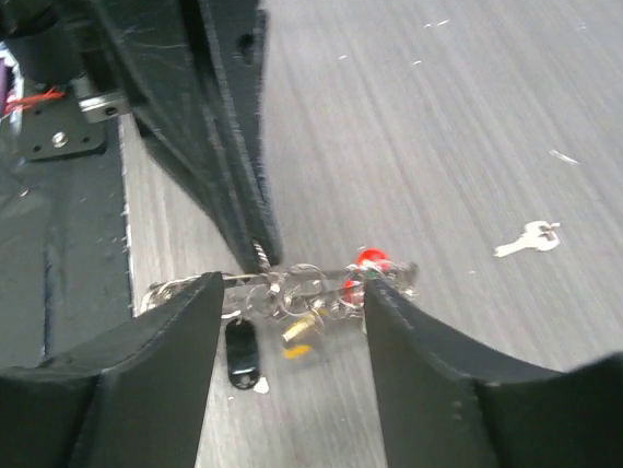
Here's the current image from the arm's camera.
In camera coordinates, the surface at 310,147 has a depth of three hundred sixty-eight millimetres.
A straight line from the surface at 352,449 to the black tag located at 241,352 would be ninety-five millimetres long.
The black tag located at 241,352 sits two hundred eighty-nine millimetres from the camera.
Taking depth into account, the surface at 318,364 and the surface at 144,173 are two hundred eight millimetres apart.
